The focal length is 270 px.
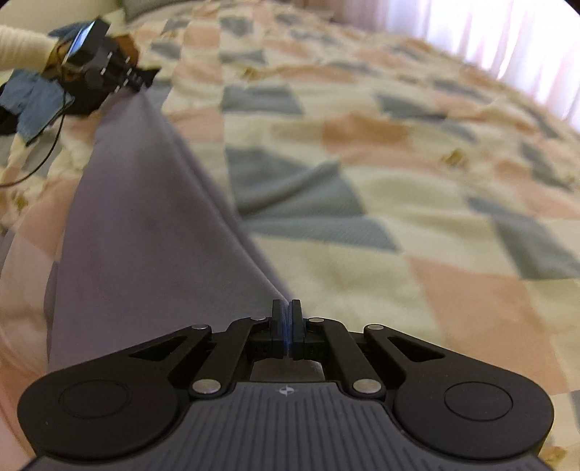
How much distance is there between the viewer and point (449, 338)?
0.180 m

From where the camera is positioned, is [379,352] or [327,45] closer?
[379,352]

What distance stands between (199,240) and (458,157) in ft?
1.128

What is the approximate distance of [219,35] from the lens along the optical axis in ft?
2.059

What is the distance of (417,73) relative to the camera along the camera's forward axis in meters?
0.498

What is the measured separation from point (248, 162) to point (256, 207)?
55mm

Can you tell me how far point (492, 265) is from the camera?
210 mm

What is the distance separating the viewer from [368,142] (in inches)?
12.39

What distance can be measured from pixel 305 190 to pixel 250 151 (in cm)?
7.6

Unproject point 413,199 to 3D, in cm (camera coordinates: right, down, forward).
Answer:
(13.2, -4.9, 26.1)

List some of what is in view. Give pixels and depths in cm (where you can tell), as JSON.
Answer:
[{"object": "cream sleeve", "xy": [22, 51]}, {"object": "grey-purple garment", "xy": [145, 225], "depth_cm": 23.4}]

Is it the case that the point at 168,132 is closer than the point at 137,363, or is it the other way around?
the point at 137,363

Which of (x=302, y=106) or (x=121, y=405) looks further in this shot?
(x=302, y=106)

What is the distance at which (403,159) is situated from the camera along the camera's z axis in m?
0.294

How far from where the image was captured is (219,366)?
0.065 metres

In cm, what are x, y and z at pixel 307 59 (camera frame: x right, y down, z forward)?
(4.7, -45.4, 54.4)

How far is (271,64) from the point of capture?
51.2cm

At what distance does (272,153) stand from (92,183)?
237 millimetres
